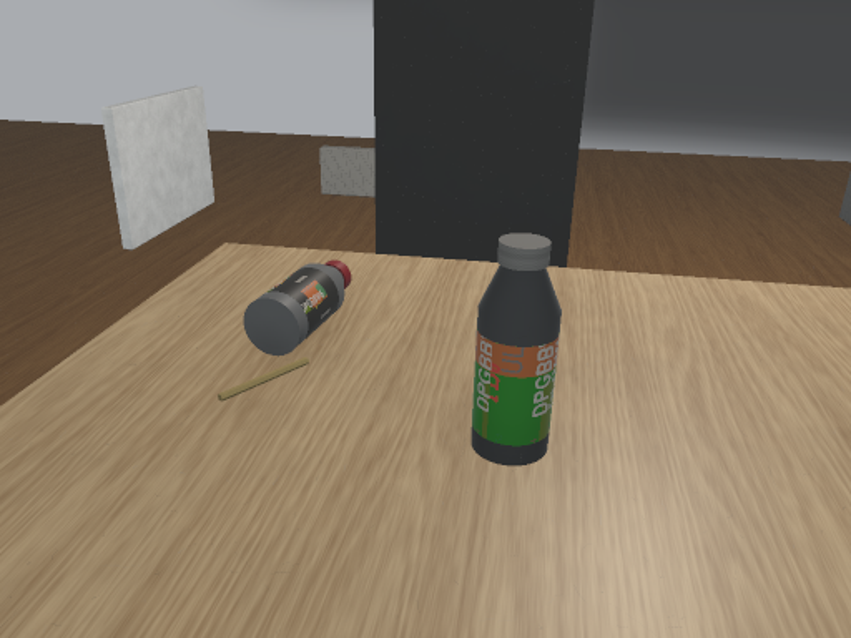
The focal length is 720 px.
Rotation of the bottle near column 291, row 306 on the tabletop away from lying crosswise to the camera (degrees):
72
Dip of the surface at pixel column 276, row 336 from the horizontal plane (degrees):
90
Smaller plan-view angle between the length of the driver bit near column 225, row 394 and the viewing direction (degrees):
41
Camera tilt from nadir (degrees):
66
